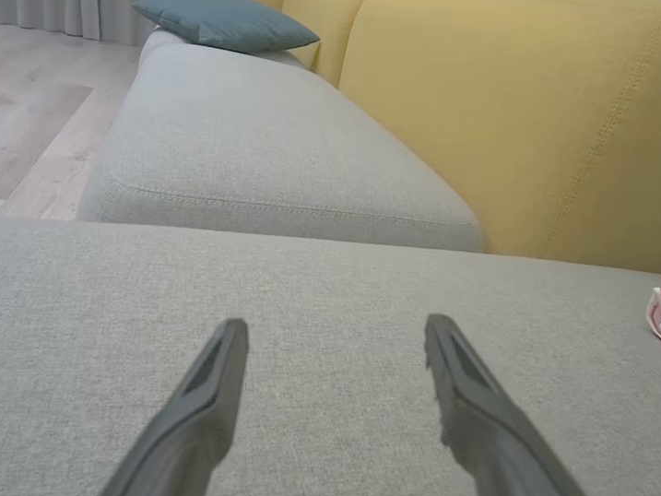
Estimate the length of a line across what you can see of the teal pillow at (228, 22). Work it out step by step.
Physical size ≈ 64.1 cm
Edges: (136, 9), (316, 35)
Apparent size = √((316 - 136)² + (35 - 9)²) = 182 px
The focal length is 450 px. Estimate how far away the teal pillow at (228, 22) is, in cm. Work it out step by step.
Depth = focal length · physical size / apparent size = 450 · 64.1 / 182 = 158.5 cm
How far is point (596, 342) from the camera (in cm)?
34.8
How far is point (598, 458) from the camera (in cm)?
24.4
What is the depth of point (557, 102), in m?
0.627
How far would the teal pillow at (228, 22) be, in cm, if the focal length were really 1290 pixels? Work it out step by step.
Depth = focal length · physical size / apparent size = 1290 · 64.1 / 182 = 454.3 cm
